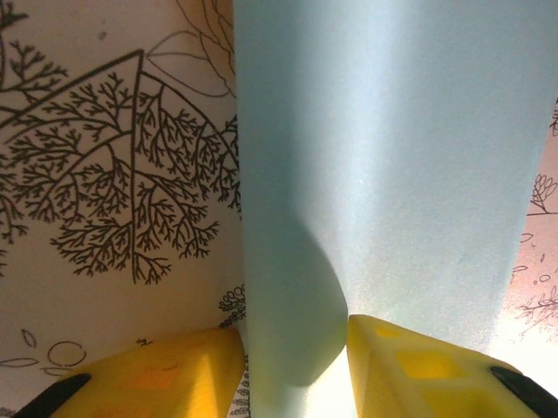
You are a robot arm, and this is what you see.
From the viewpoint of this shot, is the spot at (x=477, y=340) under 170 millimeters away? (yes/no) Yes.
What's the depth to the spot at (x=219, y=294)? 83 millimeters.
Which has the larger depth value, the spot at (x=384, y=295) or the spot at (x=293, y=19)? The spot at (x=384, y=295).
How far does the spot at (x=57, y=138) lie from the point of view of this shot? 62 millimeters.
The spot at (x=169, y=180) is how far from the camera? 71 millimeters.
